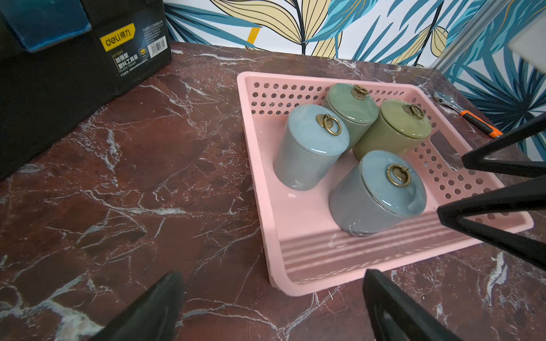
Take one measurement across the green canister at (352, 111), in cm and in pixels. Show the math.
True span ≈ 7.9 cm
Edge pixels: (337, 83), (364, 132)
Apparent span = √((364 - 337)² + (132 - 83)²) = 56 px
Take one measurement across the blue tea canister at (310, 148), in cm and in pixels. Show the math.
True span ≈ 6.9 cm
Edge pixels: (282, 139), (338, 158)
Apparent span = √((338 - 282)² + (158 - 139)²) = 59 px
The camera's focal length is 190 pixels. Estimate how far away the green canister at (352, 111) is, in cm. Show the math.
Depth = focal length × true span / apparent span = 190 × 7.9 / 56 = 26.8 cm
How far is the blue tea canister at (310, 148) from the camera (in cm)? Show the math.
Depth = focal length × true span / apparent span = 190 × 6.9 / 59 = 22.2 cm
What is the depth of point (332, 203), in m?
0.270
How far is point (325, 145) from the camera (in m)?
0.214
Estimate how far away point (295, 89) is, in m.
0.300
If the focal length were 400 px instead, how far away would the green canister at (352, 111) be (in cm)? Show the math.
Depth = focal length × true span / apparent span = 400 × 7.9 / 56 = 56.4 cm
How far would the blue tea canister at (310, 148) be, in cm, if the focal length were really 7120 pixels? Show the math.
Depth = focal length × true span / apparent span = 7120 × 6.9 / 59 = 832.7 cm
